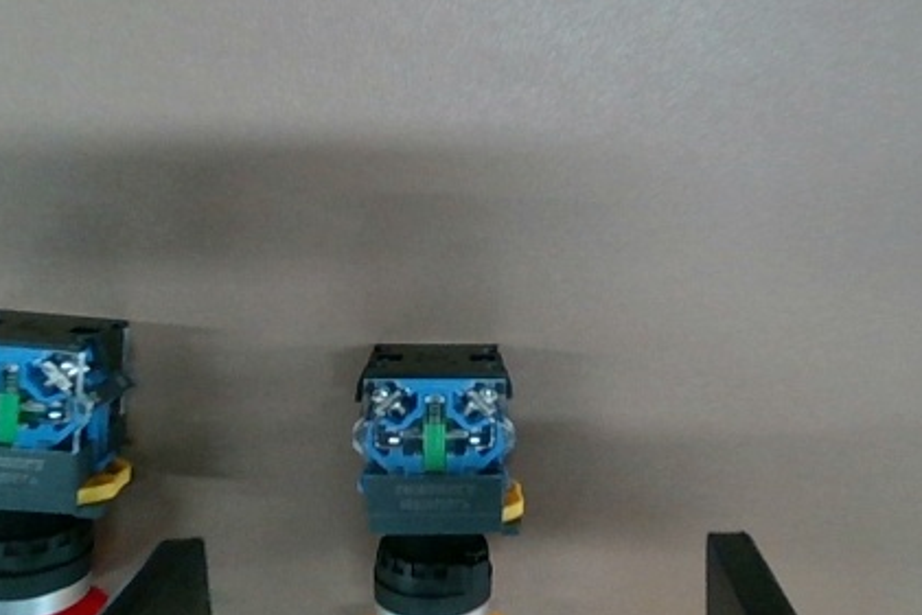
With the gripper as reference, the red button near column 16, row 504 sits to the left.
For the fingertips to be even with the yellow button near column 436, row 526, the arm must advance 3 centimetres.
